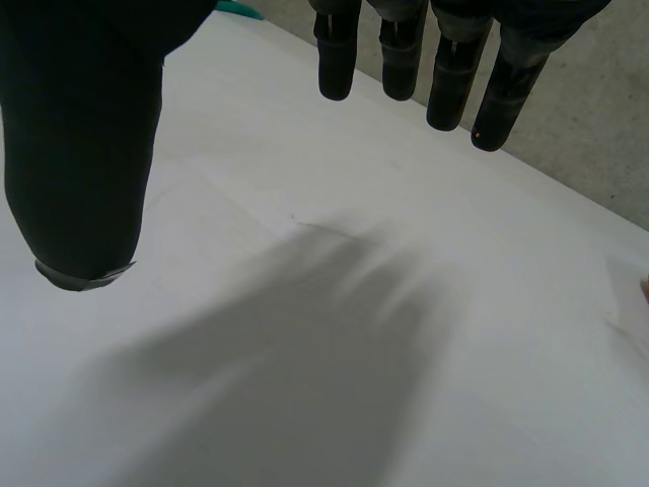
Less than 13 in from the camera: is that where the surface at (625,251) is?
No.
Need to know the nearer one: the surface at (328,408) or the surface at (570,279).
The surface at (328,408).
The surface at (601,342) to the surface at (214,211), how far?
10.0 in.
